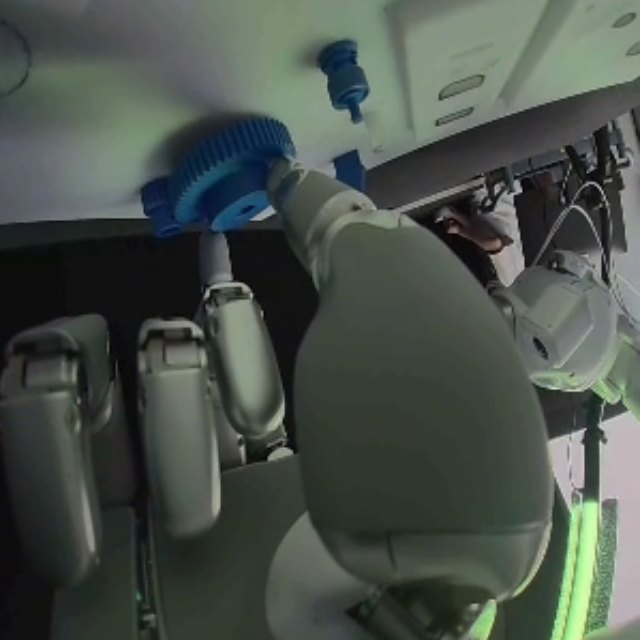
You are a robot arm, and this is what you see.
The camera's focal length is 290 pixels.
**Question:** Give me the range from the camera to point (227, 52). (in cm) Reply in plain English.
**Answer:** In this image, the depth of point (227, 52) is roughly 6.5 cm.

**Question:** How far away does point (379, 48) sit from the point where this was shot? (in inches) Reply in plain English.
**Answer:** The range from the camera to point (379, 48) is 3.3 in.

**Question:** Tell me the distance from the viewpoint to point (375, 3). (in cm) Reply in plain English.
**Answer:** In camera coordinates, point (375, 3) has a depth of 6.2 cm.

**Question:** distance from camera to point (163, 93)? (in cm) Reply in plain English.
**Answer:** The distance from the camera to point (163, 93) is 6.8 cm.

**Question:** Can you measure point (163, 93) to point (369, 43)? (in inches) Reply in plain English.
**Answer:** Taking depth into account, point (163, 93) and point (369, 43) are 2.7 in apart.

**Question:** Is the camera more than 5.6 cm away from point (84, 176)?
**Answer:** Yes

